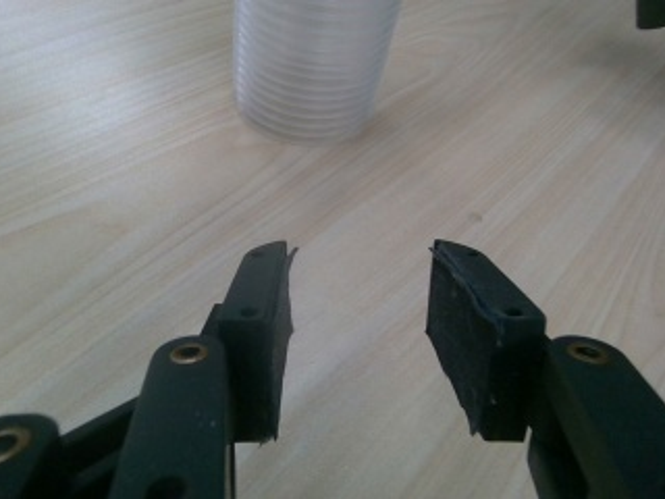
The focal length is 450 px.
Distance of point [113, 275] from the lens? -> 15.9 cm.
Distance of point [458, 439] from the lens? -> 14.6 cm.
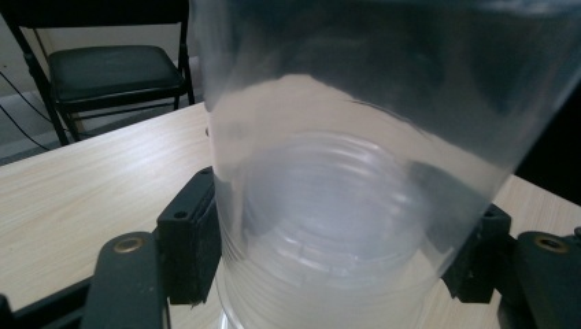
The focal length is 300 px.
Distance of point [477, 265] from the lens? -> 7.4 cm.
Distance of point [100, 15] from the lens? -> 80.6 cm.
